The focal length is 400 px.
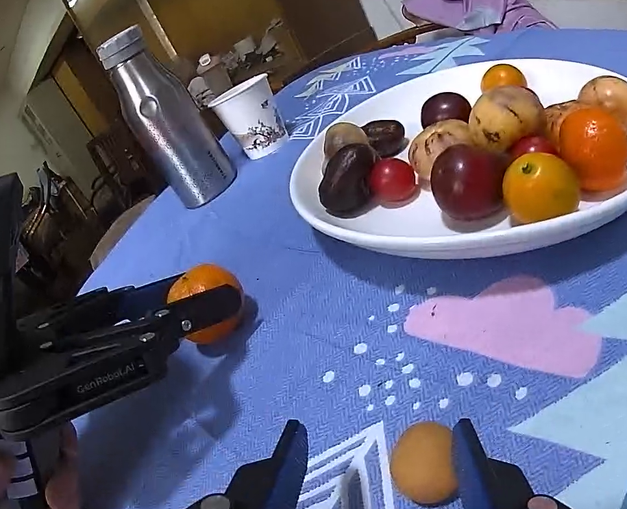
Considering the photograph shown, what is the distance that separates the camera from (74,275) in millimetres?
3169

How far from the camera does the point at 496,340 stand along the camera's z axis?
155 millimetres

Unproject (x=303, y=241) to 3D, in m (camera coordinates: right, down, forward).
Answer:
(-0.007, -0.009, 0.279)

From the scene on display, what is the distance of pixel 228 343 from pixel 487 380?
0.154 metres

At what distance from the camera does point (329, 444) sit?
0.158 meters

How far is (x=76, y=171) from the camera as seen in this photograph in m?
3.908

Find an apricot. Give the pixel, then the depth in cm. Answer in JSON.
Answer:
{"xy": [422, 461], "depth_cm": 11.2}

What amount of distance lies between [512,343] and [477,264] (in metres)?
0.053

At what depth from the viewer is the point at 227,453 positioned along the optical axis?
17.8 centimetres

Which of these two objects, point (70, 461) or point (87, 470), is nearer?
point (70, 461)

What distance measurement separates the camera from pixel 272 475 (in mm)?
83

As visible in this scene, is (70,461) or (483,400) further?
(70,461)

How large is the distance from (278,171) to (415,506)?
33.5 cm

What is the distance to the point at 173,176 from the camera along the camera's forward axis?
0.418 m

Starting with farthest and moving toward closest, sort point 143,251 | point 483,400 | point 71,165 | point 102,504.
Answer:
point 71,165
point 143,251
point 102,504
point 483,400

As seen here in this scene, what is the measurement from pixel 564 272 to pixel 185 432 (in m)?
0.216

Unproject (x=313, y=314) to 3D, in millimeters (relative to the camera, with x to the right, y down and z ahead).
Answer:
(0, 33, 221)

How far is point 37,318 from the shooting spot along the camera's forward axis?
0.201 metres
